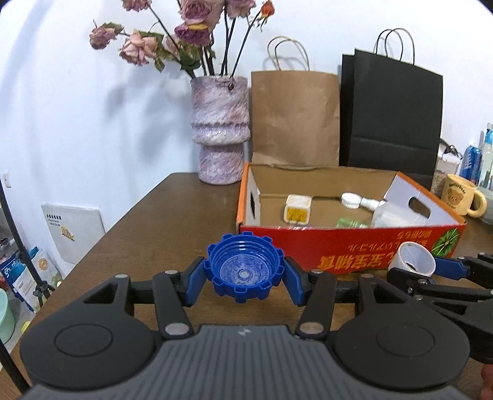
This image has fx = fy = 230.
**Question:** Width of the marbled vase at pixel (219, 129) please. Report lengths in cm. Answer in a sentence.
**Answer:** The width across the marbled vase at pixel (219, 129) works out to 12.8 cm.

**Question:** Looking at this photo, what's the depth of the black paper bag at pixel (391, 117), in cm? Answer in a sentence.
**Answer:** Relative to the camera, the black paper bag at pixel (391, 117) sits at a depth of 41.4 cm.

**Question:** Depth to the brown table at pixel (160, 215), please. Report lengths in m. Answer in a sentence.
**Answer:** From the viewpoint of this photo, the brown table at pixel (160, 215) is 0.397 m away.

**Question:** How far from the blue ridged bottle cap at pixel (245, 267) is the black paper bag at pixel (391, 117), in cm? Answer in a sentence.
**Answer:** The estimated distance from the blue ridged bottle cap at pixel (245, 267) to the black paper bag at pixel (391, 117) is 48.4 cm.

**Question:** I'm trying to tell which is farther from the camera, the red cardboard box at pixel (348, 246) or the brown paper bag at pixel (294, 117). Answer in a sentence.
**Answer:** Depth comparison of the red cardboard box at pixel (348, 246) and the brown paper bag at pixel (294, 117): the farther is the brown paper bag.

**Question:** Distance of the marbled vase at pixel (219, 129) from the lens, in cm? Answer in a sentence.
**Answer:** From the lens, the marbled vase at pixel (219, 129) is about 46.2 cm away.

